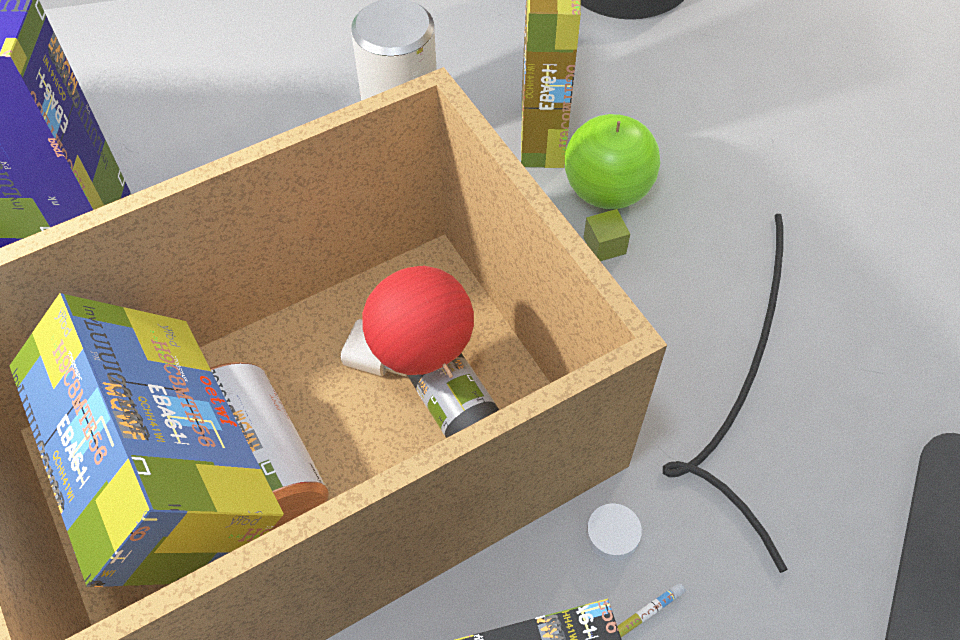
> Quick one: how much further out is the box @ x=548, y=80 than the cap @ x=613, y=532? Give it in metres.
0.103 meters
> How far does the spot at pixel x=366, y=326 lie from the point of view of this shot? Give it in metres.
0.640 meters
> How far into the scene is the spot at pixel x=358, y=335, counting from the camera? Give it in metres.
0.723 meters
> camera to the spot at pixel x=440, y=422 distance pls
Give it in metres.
0.675 meters
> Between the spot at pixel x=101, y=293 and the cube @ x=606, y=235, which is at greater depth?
The cube @ x=606, y=235
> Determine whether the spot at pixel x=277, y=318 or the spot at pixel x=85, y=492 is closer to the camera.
The spot at pixel x=85, y=492
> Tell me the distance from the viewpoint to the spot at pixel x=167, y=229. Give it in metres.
0.627 meters
